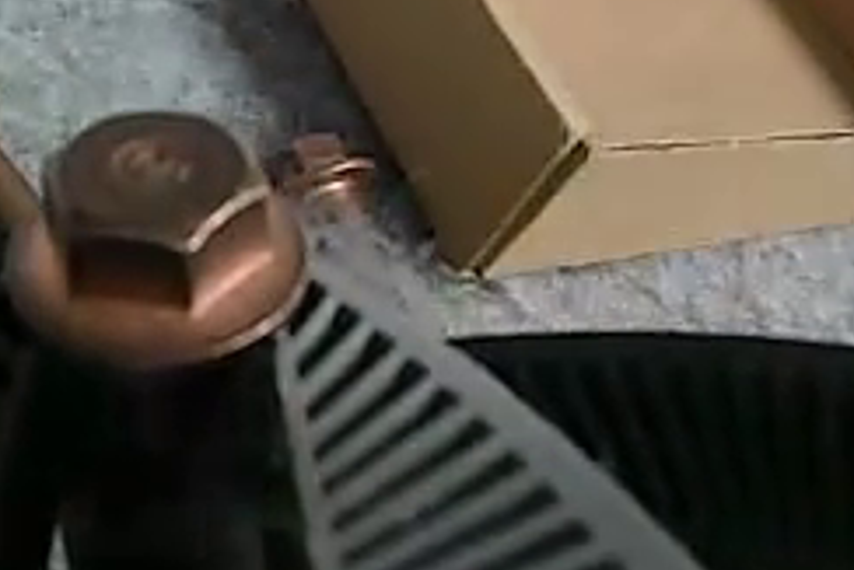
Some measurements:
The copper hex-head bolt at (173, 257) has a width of two centimetres.
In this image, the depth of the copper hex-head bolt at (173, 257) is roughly ten centimetres.
